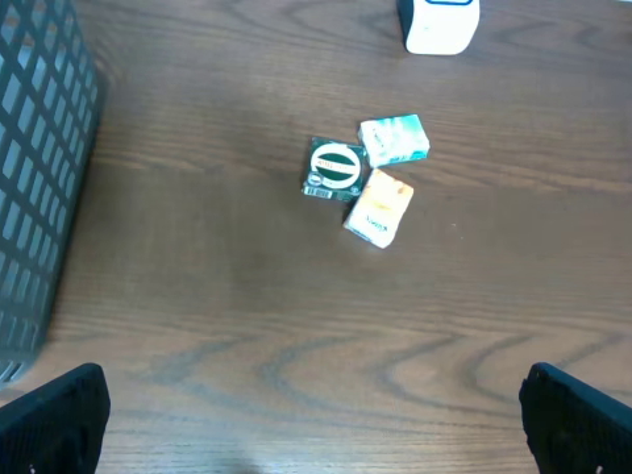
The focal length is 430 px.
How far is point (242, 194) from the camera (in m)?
0.478
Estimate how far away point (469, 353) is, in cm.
45.3
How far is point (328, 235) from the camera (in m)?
0.475
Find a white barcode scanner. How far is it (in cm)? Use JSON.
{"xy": [437, 20], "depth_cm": 53.7}
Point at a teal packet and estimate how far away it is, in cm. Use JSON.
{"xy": [336, 179], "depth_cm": 47.4}
